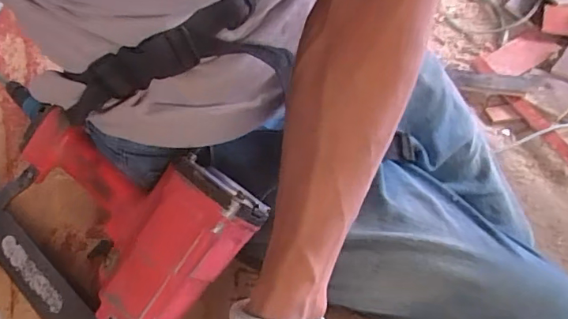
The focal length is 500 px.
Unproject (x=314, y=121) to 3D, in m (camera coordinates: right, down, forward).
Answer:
(0.019, -0.025, 0.345)

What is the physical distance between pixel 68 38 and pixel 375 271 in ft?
1.065

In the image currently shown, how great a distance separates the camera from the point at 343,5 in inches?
13.16

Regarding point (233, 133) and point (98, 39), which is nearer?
point (98, 39)

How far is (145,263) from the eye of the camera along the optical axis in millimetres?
399

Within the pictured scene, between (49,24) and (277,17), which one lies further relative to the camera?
(277,17)

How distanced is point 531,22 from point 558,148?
0.554 m

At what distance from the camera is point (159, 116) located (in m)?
0.425

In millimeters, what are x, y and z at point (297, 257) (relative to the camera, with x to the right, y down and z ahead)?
(8, 66, 344)

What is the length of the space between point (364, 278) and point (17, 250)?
339 millimetres

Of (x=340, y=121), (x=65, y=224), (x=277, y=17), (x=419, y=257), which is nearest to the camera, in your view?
(x=340, y=121)

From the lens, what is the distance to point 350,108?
33.5cm

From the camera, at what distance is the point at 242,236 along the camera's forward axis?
1.406ft

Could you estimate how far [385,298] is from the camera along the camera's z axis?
1.500ft

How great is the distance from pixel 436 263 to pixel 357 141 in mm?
183

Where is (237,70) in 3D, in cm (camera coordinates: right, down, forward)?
(-4.0, -7.4, 42.3)

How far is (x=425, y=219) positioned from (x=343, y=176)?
6.87 inches

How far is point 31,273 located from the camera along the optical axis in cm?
45.6

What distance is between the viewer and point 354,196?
1.161 feet

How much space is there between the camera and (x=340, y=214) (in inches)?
13.82

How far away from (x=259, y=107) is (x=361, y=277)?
0.586 ft

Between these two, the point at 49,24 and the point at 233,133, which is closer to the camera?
the point at 49,24

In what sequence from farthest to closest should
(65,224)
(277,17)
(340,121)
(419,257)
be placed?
1. (65,224)
2. (419,257)
3. (277,17)
4. (340,121)
